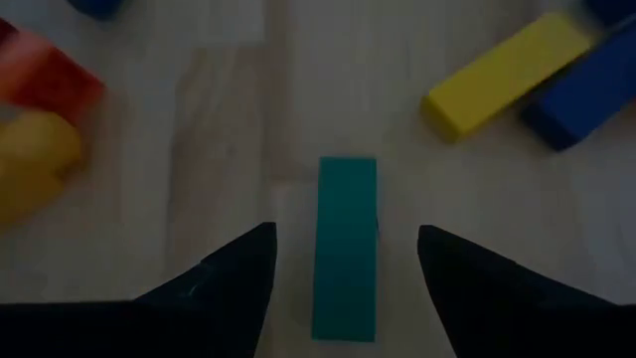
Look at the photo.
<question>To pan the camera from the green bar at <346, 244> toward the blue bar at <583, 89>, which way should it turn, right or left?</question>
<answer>right</answer>
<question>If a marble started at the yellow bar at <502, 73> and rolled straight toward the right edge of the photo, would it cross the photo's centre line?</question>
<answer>no</answer>
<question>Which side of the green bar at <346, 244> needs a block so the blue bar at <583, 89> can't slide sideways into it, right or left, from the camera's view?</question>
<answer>right</answer>
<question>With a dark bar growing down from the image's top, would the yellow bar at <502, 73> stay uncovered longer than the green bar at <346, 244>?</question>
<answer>no</answer>
